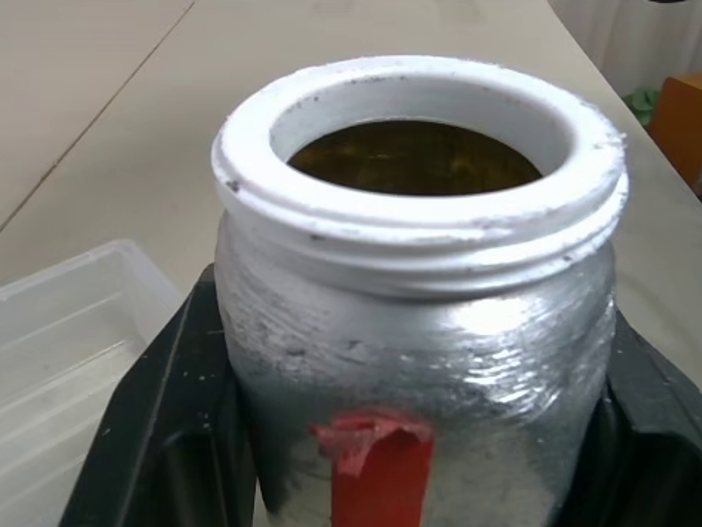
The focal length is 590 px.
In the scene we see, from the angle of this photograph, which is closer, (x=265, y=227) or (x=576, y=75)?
(x=265, y=227)

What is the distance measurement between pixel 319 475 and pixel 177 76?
16.86 inches

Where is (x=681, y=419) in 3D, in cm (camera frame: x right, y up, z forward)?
(3.5, -1.6, 6.4)

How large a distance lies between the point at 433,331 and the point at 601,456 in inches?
1.09

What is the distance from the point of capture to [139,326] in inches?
9.48

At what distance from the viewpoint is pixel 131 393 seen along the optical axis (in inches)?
2.50

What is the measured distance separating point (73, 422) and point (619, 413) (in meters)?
0.199

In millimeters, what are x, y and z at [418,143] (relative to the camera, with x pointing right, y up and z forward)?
(9, 15, 75)

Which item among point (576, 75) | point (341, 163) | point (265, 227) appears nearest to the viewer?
point (265, 227)

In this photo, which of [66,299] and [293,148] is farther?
[66,299]

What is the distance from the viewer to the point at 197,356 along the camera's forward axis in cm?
6.7

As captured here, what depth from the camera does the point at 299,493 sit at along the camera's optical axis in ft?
0.223

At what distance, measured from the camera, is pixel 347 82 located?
69mm

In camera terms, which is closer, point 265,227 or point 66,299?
point 265,227

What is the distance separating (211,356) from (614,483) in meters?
0.047

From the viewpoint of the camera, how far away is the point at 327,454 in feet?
0.200

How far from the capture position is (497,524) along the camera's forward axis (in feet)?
0.215

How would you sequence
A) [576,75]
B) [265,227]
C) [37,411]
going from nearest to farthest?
[265,227] < [37,411] < [576,75]

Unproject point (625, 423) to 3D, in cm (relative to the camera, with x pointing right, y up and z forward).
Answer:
(2.9, -1.7, 6.3)

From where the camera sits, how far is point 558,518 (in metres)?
0.073

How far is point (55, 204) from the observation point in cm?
31.3
